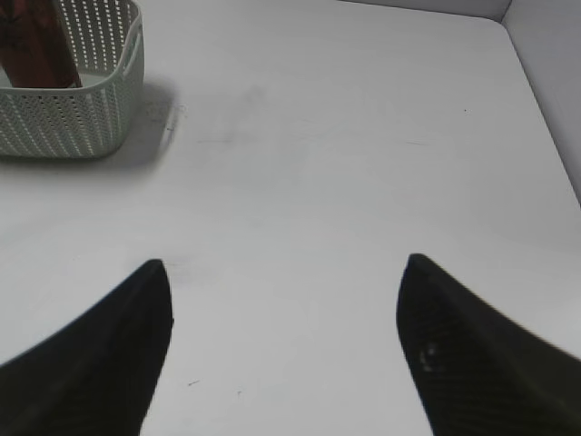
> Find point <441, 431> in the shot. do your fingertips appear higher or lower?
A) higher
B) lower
A) higher
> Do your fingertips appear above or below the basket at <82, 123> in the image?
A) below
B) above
A) below
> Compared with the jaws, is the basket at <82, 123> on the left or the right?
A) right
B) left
B) left
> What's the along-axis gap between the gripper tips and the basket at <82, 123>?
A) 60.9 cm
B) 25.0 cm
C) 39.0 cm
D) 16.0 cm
B) 25.0 cm
